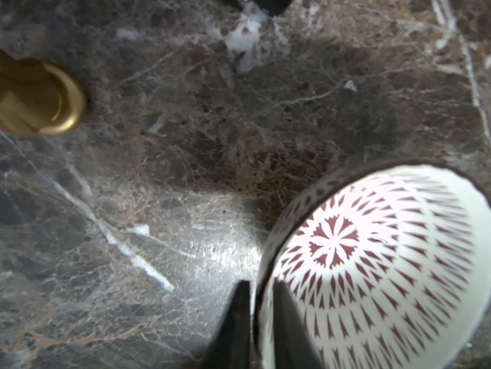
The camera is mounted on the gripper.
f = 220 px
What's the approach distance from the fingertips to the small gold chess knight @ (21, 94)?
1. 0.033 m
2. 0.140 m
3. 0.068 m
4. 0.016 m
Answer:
4. 0.016 m
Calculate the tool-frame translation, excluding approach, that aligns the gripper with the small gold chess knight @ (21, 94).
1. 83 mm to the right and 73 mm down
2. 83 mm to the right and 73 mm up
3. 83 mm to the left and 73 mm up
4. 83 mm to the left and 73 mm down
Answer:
3. 83 mm to the left and 73 mm up
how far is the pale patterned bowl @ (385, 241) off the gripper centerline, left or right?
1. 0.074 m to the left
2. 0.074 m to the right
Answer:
2. 0.074 m to the right
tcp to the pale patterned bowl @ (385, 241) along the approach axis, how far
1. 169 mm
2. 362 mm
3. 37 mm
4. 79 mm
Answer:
3. 37 mm
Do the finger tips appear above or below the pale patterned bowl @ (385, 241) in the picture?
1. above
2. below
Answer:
2. below
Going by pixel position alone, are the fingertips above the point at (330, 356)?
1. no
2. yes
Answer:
2. yes
